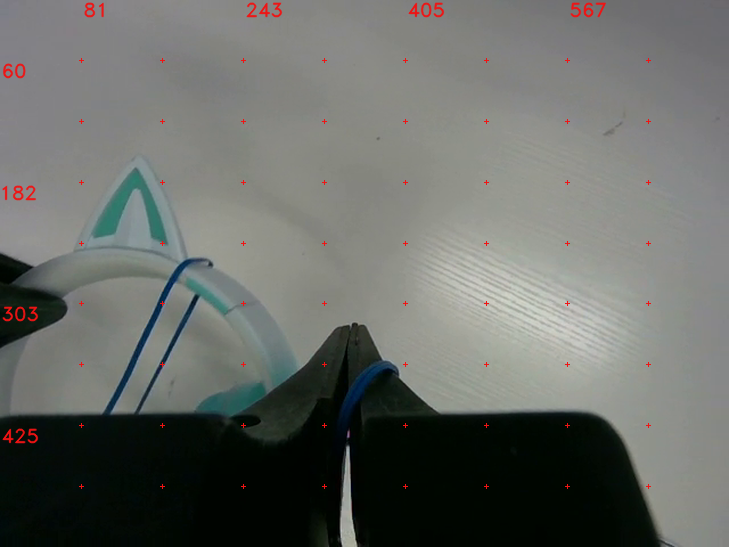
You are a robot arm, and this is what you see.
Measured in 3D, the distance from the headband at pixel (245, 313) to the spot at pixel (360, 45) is 269 millimeters.
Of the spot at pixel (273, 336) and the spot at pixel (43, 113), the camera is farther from the spot at pixel (43, 113).
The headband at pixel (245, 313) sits 191 millimeters from the camera.
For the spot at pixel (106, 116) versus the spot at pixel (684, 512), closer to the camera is the spot at pixel (684, 512).
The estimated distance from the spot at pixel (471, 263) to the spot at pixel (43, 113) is 362 millimeters.
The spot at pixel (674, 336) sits 316 millimeters from the camera.
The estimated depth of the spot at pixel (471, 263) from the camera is 330 millimeters.
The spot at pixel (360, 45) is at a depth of 362 millimeters.
